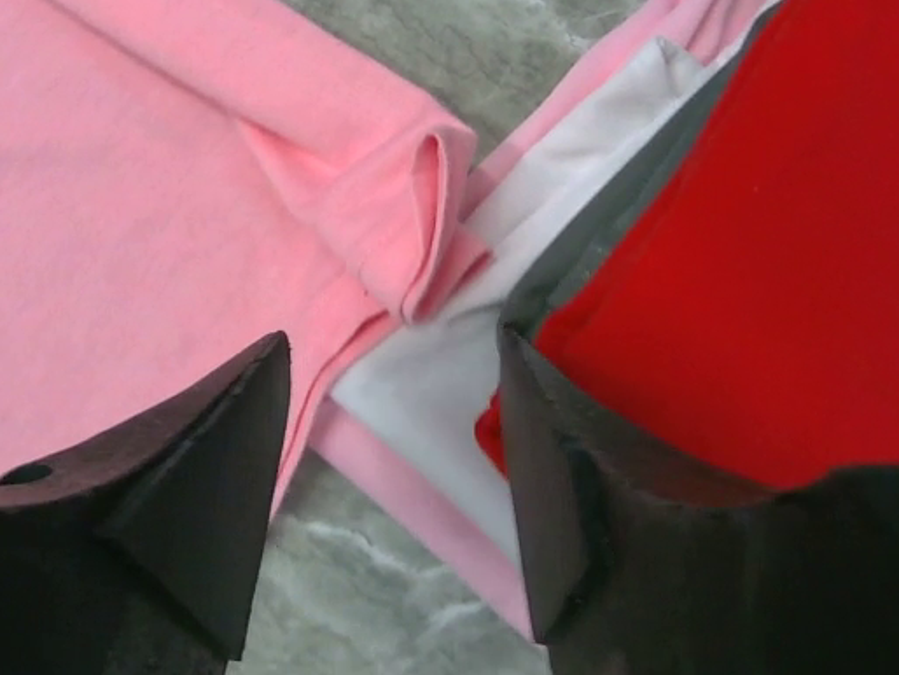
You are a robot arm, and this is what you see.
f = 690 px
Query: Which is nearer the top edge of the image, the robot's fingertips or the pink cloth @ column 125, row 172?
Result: The pink cloth @ column 125, row 172 is closer to the top edge than the robot's fingertips.
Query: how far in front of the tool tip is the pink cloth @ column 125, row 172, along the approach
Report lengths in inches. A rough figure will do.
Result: 3 in forward.
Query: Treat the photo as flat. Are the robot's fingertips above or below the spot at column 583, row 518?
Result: The robot's fingertips appear above the spot at column 583, row 518 in the photo.
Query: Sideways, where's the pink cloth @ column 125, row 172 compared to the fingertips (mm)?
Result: I'd say 86 mm left.
